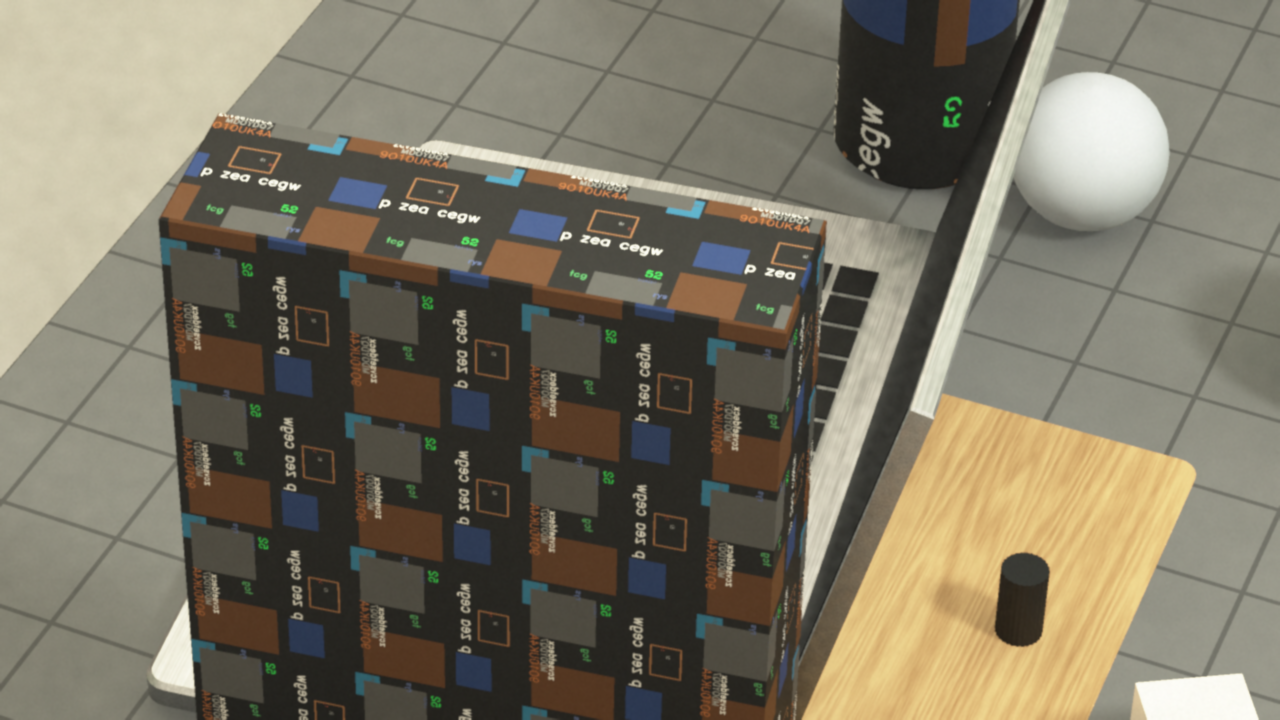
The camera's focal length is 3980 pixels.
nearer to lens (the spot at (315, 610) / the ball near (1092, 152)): The spot at (315, 610)
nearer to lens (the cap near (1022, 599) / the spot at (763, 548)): The spot at (763, 548)
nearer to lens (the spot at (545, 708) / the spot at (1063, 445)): The spot at (545, 708)
